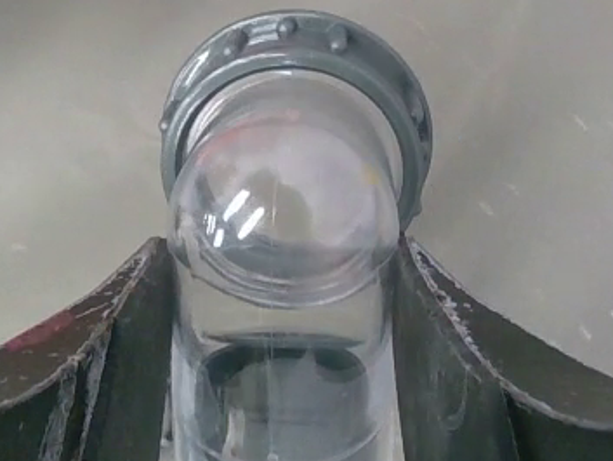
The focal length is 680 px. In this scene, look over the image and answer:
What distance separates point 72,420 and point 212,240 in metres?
0.06

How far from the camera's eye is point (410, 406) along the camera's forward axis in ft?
0.40

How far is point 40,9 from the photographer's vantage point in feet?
1.38

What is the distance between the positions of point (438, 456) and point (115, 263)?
0.31 meters

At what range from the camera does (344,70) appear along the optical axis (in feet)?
0.47

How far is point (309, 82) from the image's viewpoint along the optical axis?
0.468 ft

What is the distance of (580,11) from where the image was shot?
350mm

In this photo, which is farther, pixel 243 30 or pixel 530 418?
pixel 243 30

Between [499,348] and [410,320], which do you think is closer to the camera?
[499,348]

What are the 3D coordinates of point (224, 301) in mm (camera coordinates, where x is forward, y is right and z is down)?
(130, -15, 13)

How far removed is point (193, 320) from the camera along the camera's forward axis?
0.14 m

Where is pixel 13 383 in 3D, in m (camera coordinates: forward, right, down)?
(0.077, -0.033, 0.017)

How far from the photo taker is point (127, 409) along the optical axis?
9.6 cm

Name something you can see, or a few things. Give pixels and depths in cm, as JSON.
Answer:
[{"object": "grey ribbed nut", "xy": [290, 51], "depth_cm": 14.3}]

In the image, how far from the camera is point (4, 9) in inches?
16.80

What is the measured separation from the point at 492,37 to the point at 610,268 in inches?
5.25

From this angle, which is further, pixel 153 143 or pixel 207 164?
pixel 153 143
